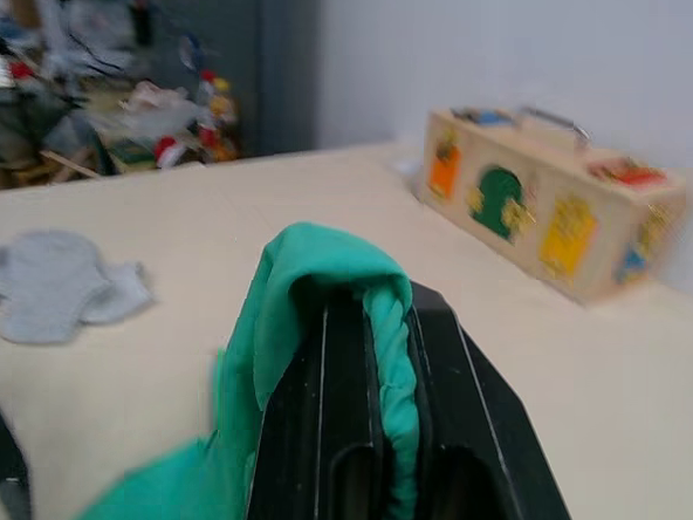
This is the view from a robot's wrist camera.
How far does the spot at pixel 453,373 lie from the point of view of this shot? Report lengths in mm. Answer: 65 mm
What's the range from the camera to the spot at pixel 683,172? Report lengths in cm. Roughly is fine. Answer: 49 cm
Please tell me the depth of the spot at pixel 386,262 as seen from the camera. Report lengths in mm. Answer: 76 mm
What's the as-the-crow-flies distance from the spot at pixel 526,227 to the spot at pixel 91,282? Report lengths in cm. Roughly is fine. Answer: 46 cm
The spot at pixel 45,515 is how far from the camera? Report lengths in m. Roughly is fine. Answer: 0.27 m
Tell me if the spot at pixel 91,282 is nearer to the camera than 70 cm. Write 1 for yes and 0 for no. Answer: 1
